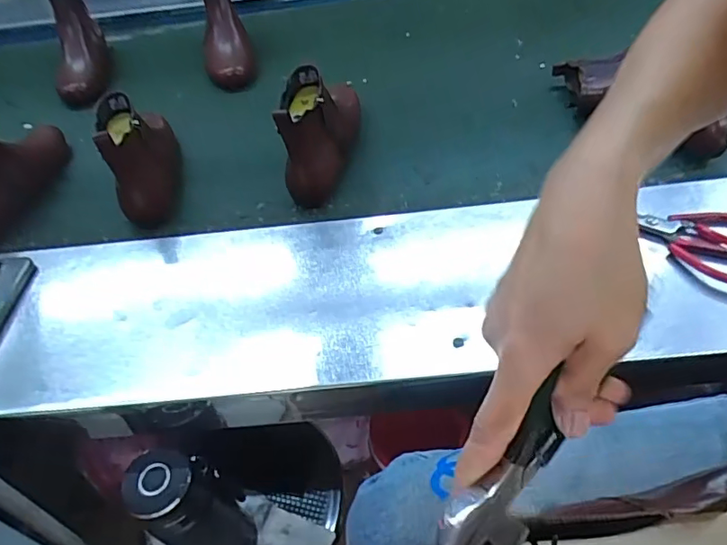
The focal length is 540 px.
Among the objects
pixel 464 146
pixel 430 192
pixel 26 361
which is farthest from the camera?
pixel 464 146

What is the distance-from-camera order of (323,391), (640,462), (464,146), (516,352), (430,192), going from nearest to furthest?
1. (516,352)
2. (640,462)
3. (323,391)
4. (430,192)
5. (464,146)

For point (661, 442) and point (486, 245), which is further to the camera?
point (486, 245)

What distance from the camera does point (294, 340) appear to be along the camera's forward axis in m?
0.540

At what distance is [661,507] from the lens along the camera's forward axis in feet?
0.917

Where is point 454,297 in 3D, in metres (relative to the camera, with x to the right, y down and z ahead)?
(0.095, 0.026, 0.556)

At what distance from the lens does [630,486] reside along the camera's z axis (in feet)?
1.249

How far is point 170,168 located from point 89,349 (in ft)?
0.883

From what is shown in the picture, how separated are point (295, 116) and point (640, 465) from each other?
1.676ft

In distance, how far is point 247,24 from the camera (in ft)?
3.485

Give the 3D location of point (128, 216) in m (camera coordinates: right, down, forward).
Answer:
(-0.311, -0.074, 0.709)

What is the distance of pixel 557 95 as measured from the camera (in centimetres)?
84.6

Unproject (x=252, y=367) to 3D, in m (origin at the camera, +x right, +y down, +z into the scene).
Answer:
(-0.109, 0.093, 0.524)

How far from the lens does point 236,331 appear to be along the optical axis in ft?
1.826

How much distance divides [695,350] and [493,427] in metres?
0.339

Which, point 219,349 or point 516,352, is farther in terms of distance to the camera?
point 219,349

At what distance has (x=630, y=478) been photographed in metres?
0.384

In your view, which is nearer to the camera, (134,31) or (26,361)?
(26,361)

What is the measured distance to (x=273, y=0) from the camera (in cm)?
114.6

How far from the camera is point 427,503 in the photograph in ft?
1.196

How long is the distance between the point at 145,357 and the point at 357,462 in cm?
57.4

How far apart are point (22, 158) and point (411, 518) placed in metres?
0.725

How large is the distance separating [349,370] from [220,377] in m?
0.125
